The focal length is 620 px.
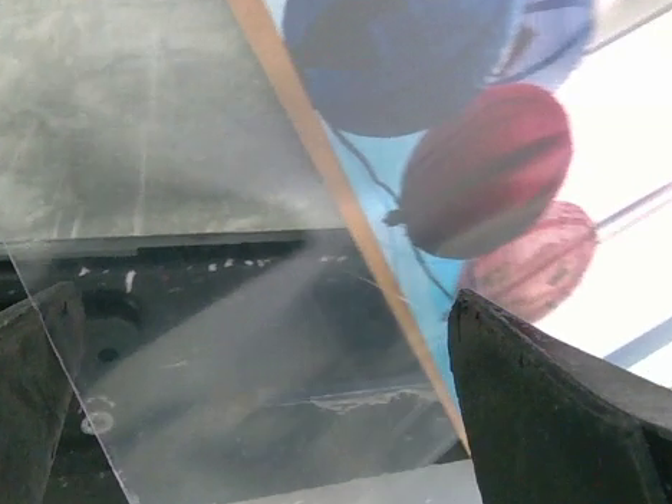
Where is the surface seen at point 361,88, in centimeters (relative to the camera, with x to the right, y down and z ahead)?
(0.7, -4.5, 17.0)

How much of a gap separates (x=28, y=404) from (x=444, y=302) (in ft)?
0.49

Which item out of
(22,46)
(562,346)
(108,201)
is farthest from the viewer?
(108,201)

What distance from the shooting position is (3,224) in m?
0.16

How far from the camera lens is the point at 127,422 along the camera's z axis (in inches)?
8.28

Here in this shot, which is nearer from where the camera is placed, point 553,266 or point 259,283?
point 259,283

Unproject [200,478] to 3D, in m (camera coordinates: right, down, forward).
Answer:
(-0.053, 0.087, 0.239)

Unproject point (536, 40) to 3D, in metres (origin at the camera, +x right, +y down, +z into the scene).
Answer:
(0.058, -0.061, 0.181)

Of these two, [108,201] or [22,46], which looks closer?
[22,46]

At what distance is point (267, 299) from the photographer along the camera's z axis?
0.674 ft

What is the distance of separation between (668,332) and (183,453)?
0.704 ft

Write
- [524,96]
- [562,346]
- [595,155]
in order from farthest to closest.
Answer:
[595,155], [524,96], [562,346]

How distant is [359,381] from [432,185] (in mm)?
84

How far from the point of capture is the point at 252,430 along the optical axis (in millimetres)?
234

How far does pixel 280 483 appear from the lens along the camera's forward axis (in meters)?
0.26

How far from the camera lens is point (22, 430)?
111mm

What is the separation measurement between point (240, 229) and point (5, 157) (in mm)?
69

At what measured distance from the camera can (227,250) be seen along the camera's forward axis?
19.1 centimetres

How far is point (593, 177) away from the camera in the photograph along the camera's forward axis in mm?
220

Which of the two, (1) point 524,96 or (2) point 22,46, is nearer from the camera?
(2) point 22,46

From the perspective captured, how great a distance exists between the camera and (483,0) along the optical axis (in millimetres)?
168

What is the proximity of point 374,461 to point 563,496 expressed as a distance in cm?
19.1

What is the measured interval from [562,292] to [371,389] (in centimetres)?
8.3
